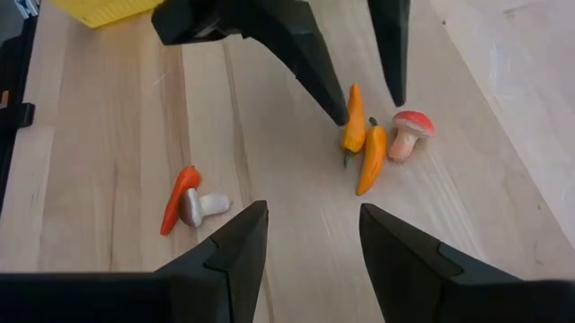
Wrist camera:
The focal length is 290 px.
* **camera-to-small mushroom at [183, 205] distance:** 8.6 inches
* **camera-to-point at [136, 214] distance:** 9.2 inches
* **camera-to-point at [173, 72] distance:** 11.1 inches
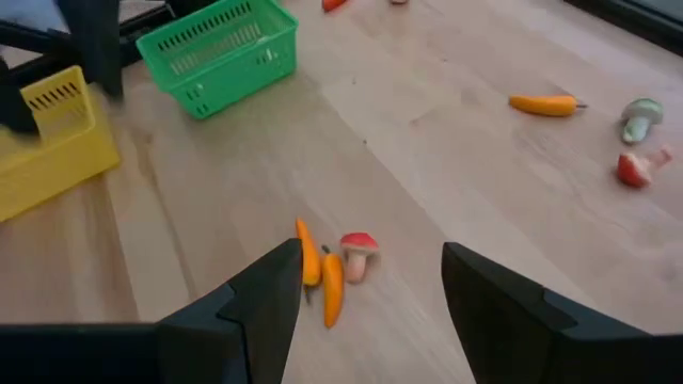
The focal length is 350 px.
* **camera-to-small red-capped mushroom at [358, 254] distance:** 9.9 inches
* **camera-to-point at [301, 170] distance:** 12.6 inches
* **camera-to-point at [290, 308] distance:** 3.5 inches
